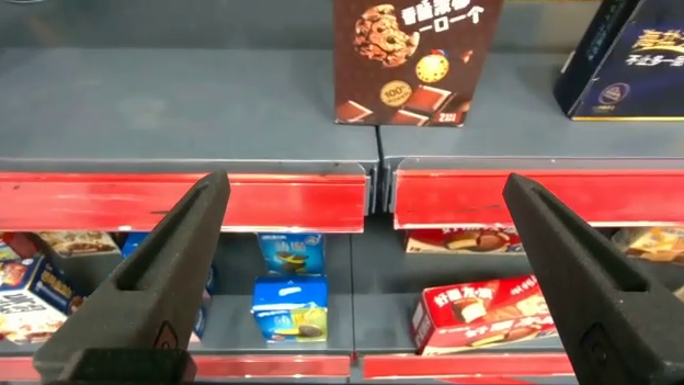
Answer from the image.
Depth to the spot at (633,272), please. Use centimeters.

The depth is 7.9 centimetres.

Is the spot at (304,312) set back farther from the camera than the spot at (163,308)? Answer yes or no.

Yes

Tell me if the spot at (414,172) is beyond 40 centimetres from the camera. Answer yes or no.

No

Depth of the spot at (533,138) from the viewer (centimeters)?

The depth is 22.9 centimetres.

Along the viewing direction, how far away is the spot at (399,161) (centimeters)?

The spot at (399,161) sits about 22.0 centimetres away.

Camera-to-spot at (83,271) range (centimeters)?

Maybe 57.3 centimetres.

